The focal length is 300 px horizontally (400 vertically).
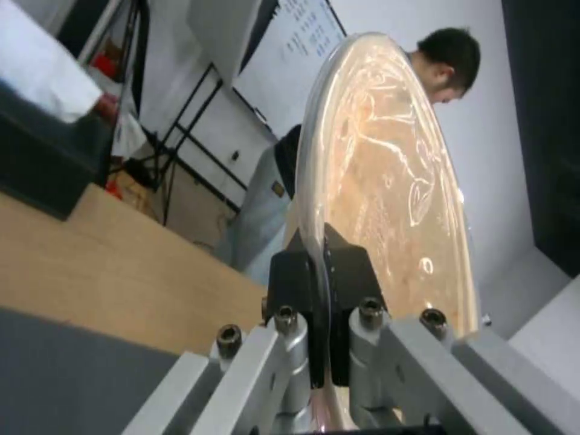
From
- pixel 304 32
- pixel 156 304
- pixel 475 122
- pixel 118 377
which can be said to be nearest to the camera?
pixel 118 377

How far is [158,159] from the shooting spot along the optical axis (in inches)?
91.53

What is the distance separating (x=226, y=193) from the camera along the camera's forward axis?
9.899 ft

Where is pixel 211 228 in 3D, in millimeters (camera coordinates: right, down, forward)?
(-694, 41, 2643)

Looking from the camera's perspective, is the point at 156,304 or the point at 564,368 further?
the point at 564,368

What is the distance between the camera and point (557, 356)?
330.4 centimetres

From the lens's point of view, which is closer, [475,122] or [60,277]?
[60,277]

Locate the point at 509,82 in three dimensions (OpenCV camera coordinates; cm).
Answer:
(233.5, -111.4, 306.6)

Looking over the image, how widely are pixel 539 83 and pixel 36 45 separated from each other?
3947mm

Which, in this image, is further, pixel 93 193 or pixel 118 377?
pixel 93 193

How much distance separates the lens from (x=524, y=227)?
4.02 m

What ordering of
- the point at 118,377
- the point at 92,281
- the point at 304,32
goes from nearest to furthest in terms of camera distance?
the point at 118,377 → the point at 92,281 → the point at 304,32

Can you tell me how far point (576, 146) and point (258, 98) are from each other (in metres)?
3.50

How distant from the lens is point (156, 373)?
0.42 m

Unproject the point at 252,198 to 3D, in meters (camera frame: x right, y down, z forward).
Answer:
(-0.141, -0.071, 1.165)

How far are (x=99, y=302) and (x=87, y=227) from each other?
0.381ft

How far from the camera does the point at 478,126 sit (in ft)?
10.47

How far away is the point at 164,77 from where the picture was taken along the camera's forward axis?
2.55 meters

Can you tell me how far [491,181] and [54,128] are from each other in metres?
4.26

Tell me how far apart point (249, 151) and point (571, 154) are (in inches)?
137.96

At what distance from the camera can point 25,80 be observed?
0.38 m

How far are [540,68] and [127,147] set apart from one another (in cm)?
369.8

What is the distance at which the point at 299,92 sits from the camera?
256.1 centimetres
